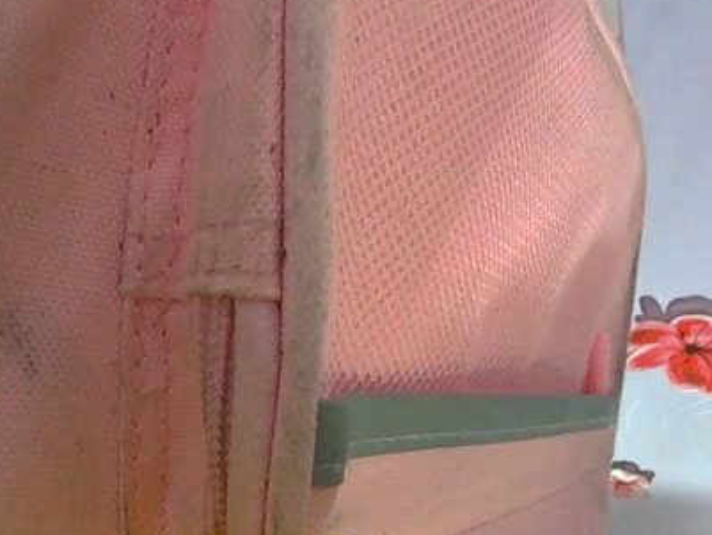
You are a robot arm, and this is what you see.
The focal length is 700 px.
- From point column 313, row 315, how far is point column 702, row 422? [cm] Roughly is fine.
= 68
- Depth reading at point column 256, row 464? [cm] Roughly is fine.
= 7
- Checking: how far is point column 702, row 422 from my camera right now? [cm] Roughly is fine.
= 66
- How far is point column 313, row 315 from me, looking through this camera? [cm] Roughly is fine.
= 7
